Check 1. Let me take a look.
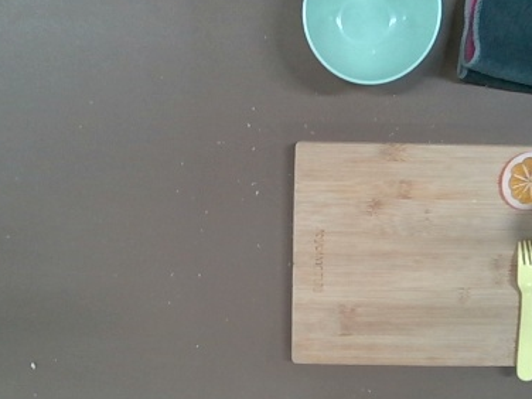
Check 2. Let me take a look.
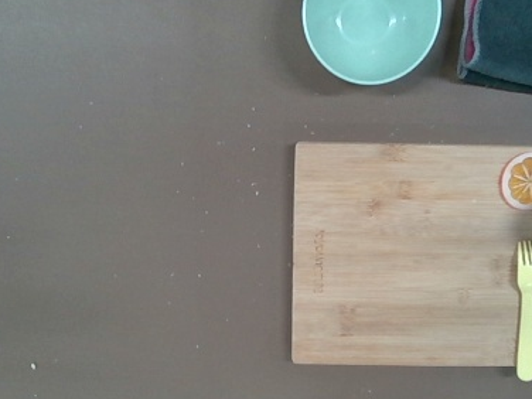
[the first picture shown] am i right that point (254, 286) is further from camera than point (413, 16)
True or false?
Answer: True.
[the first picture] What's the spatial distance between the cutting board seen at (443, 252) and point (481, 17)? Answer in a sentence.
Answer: The actual distance between the cutting board seen at (443, 252) and point (481, 17) is close to 9 inches.
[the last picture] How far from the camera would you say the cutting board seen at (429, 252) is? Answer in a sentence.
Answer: Looking through the camera, the cutting board seen at (429, 252) is about 22 inches away.
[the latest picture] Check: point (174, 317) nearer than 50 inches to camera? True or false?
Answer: True.
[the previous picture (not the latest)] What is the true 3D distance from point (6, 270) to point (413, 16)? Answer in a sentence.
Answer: The direct distance between point (6, 270) and point (413, 16) works out to 19 inches.
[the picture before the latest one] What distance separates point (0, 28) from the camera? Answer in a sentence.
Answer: From the lens, point (0, 28) is about 22 inches away.
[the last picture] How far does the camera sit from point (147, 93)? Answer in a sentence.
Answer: In camera coordinates, point (147, 93) has a depth of 22 inches.
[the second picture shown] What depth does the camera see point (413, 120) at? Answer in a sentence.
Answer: Looking through the camera, point (413, 120) is about 21 inches away.
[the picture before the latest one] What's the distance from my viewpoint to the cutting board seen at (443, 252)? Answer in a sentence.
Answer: The camera is separated from the cutting board seen at (443, 252) by 22 inches.
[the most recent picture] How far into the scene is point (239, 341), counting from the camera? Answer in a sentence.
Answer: The distance between the lens and point (239, 341) is 24 inches.
